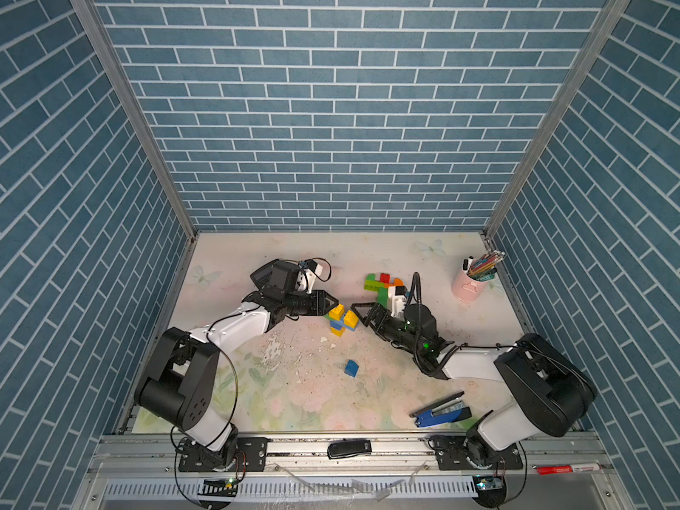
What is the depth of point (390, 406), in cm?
82.9
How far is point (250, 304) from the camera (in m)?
0.642
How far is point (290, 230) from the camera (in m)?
1.263
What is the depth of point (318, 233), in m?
1.266
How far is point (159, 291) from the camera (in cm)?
105.6
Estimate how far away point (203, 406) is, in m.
0.479
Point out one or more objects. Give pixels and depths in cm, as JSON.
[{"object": "blue black stapler", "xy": [442, 412], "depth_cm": 80.1}, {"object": "coloured pencils bundle", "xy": [483, 269], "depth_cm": 96.6}, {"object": "pink pencil cup", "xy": [467, 288], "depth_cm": 98.3}, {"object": "black usb dongle", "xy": [354, 446], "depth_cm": 73.6}]
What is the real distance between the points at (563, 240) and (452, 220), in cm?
40.9
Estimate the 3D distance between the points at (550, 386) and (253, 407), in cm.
67.1
